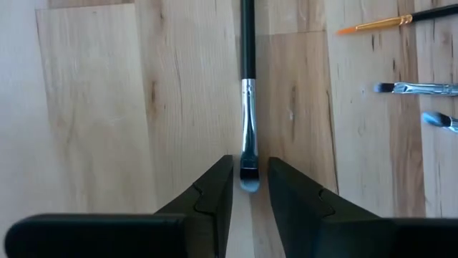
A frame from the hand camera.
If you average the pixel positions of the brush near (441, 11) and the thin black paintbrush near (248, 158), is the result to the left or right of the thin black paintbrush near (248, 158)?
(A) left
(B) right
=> B
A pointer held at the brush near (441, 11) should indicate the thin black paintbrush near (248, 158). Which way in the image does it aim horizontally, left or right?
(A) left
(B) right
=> A
